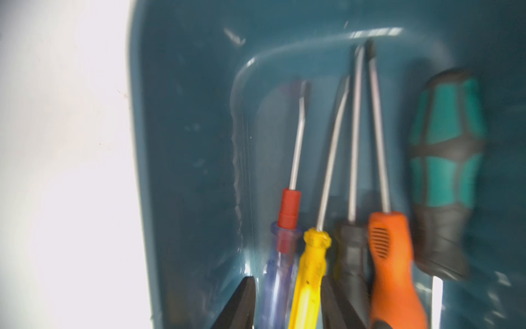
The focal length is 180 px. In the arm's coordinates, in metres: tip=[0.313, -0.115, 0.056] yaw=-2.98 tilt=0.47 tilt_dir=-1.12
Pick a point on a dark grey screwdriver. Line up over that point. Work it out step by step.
Dark grey screwdriver: pixel (351, 250)
Spot straight below the gripper: (284, 252)
Error right in the image: about 0.041 m
Error up in the image: about 0.009 m
Image right, in the arm's axes = (cos(yaw), sin(yaw)) = (cos(-2.98), sin(-2.98)) = (-0.987, -0.161)
Image up, in the arm's axes = (-sin(yaw), cos(yaw)) = (0.161, -0.987)
Move = error right * image right + error up * image up = 0.041 * (-0.987, -0.161) + 0.009 * (0.161, -0.987) = (-0.039, -0.015) m
Target = tip + move = (0.313, -0.115) + (-0.039, -0.015) = (0.274, -0.130) m
Distance to move = sqrt((-0.039)^2 + (-0.015)^2) = 0.042 m
Lined up before moving (within 0.02 m)? 0.042 >= 0.02, so no
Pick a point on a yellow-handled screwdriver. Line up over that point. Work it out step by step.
Yellow-handled screwdriver: pixel (311, 273)
Spot straight below the gripper: (284, 252)
Error right in the image: about 0.018 m
Error up in the image: about -0.009 m
Image right, in the arm's axes = (cos(yaw), sin(yaw)) = (cos(-2.98), sin(-2.98)) = (-0.987, -0.161)
Image up, in the arm's axes = (-sin(yaw), cos(yaw)) = (0.161, -0.987)
Move = error right * image right + error up * image up = 0.018 * (-0.987, -0.161) + (-0.009) * (0.161, -0.987) = (-0.019, 0.006) m
Target = tip + move = (0.313, -0.115) + (-0.019, 0.006) = (0.294, -0.109) m
Distance to move = sqrt((-0.019)^2 + 0.006^2) = 0.01992 m
Lined up before moving (within 0.02 m)? 0.01992 < 0.02, so yes
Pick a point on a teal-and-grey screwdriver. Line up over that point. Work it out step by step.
Teal-and-grey screwdriver: pixel (447, 159)
Spot straight below the gripper: (284, 252)
Error right in the image: about 0.082 m
Error up in the image: about 0.058 m
Image right, in the arm's axes = (cos(yaw), sin(yaw)) = (cos(-2.98), sin(-2.98)) = (-0.987, -0.161)
Image up, in the arm's axes = (-sin(yaw), cos(yaw)) = (0.161, -0.987)
Move = error right * image right + error up * image up = 0.082 * (-0.987, -0.161) + 0.058 * (0.161, -0.987) = (-0.072, -0.070) m
Target = tip + move = (0.313, -0.115) + (-0.072, -0.070) = (0.241, -0.185) m
Distance to move = sqrt((-0.072)^2 + (-0.070)^2) = 0.100 m
Lined up before moving (within 0.02 m)? 0.100 >= 0.02, so no
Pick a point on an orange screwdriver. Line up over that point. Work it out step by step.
Orange screwdriver: pixel (389, 257)
Spot straight below the gripper: (284, 252)
Error right in the image: about 0.061 m
Error up in the image: about 0.006 m, ignoring height (the point only appears below the landing spot because of the viewpoint)
Image right, in the arm's axes = (cos(yaw), sin(yaw)) = (cos(-2.98), sin(-2.98)) = (-0.987, -0.161)
Image up, in the arm's axes = (-sin(yaw), cos(yaw)) = (0.161, -0.987)
Move = error right * image right + error up * image up = 0.061 * (-0.987, -0.161) + 0.006 * (0.161, -0.987) = (-0.059, -0.016) m
Target = tip + move = (0.313, -0.115) + (-0.059, -0.016) = (0.254, -0.131) m
Distance to move = sqrt((-0.059)^2 + (-0.016)^2) = 0.061 m
Lined up before moving (within 0.02 m)? 0.061 >= 0.02, so no
